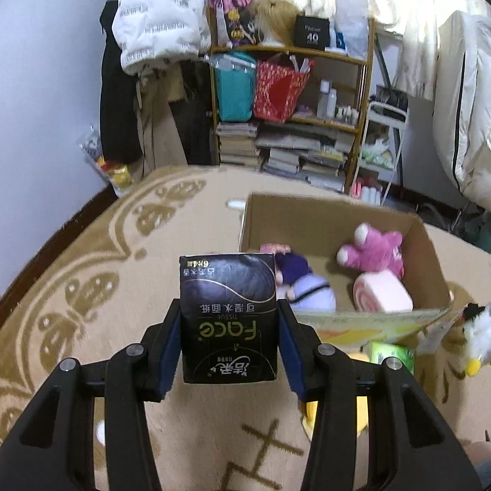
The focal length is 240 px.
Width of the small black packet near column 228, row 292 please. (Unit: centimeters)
4.5
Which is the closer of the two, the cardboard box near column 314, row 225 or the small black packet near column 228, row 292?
small black packet
